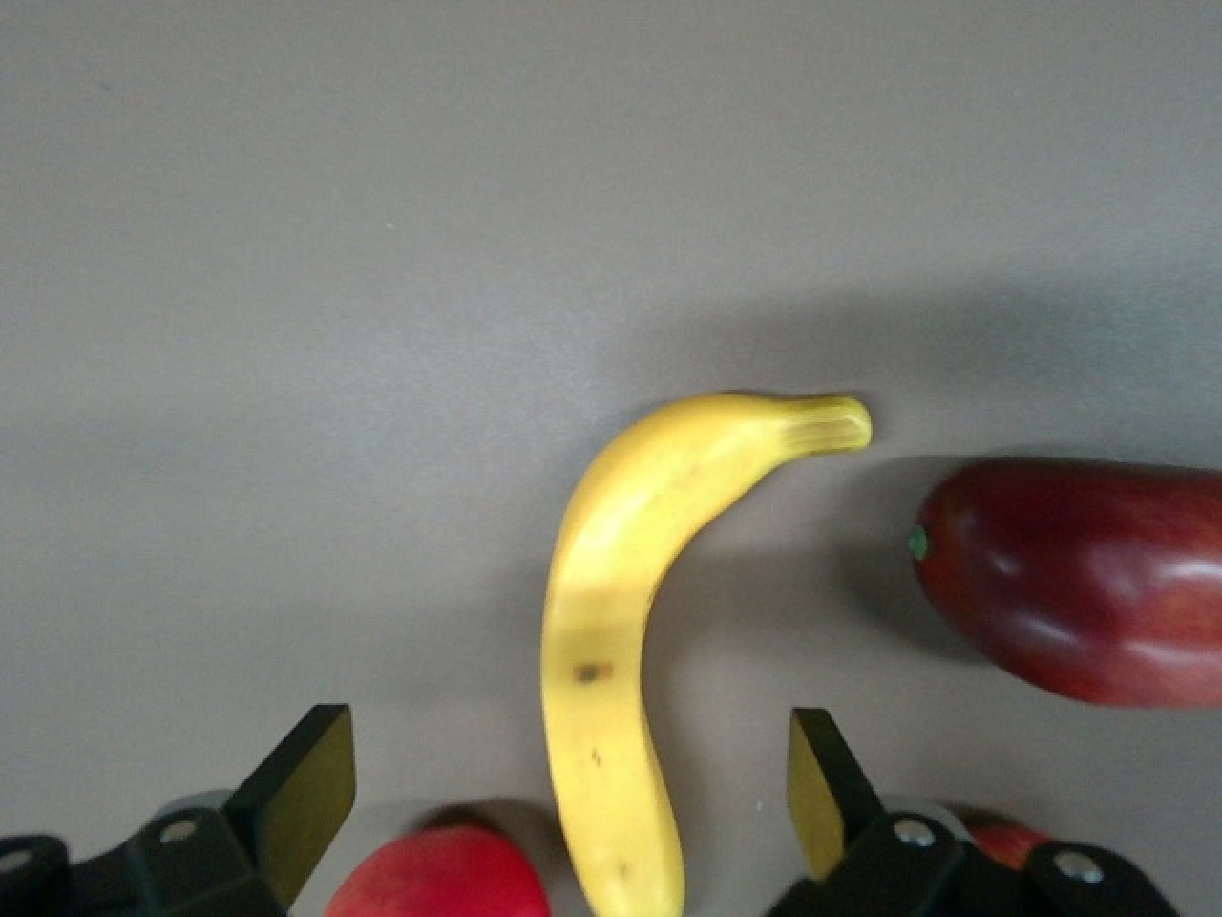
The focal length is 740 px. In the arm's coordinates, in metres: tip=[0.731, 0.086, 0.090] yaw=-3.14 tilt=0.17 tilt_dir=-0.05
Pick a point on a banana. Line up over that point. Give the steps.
Banana: at (611, 669)
Spot straight below the gripper: (614, 661)
Offset right in the image ≈ -0.001 m
Offset up in the image ≈ -0.002 m
Image right, in the arm's axes = (cos(yaw), sin(yaw)) = (cos(-3.14), sin(-3.14)) = (-1.000, -0.002)
Image up, in the arm's axes = (-sin(yaw), cos(yaw)) = (0.002, -1.000)
Move = offset right * image right + offset up * image up = -0.001 * (-1.000, -0.002) + (-0.002) * (0.002, -1.000) = (0.001, 0.002) m
New position = tip + move = (0.731, 0.086) + (0.001, 0.002) = (0.732, 0.088) m
Distance to move = sqrt(0.001^2 + 0.002^2) = 0.002 m
Lined up before the move (within 0.02 m)? 0.002 < 0.02, so yes
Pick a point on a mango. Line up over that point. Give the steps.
Mango: at (1089, 583)
Spot straight below the gripper: (614, 661)
Offset right in the image ≈ 0.120 m
Offset up in the image ≈ 0.031 m
Image right, in the arm's axes = (cos(yaw), sin(yaw)) = (cos(-3.14), sin(-3.14)) = (-1.000, -0.002)
Image up, in the arm's axes = (-sin(yaw), cos(yaw)) = (0.002, -1.000)
Move = offset right * image right + offset up * image up = 0.120 * (-1.000, -0.002) + 0.031 * (0.002, -1.000) = (-0.120, -0.031) m
New position = tip + move = (0.731, 0.086) + (-0.120, -0.031) = (0.611, 0.055) m
Distance to move = sqrt((-0.120)^2 + (-0.031)^2) = 0.124 m
Lined up before the move (within 0.02 m)? 0.124 >= 0.02, so no
